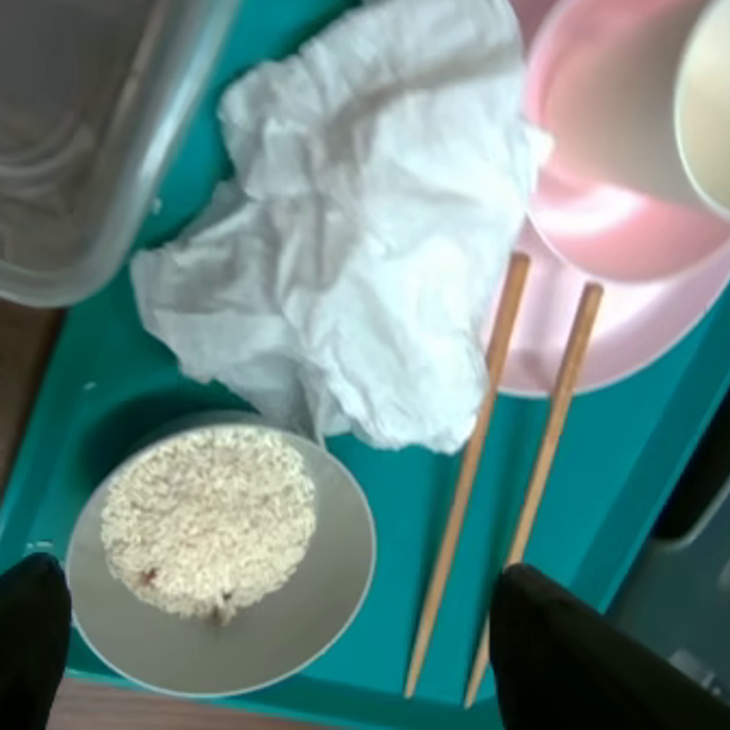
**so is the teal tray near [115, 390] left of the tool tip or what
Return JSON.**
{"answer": true}

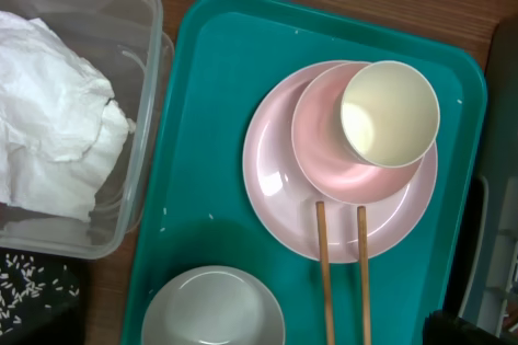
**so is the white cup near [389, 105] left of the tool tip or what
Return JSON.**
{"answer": false}

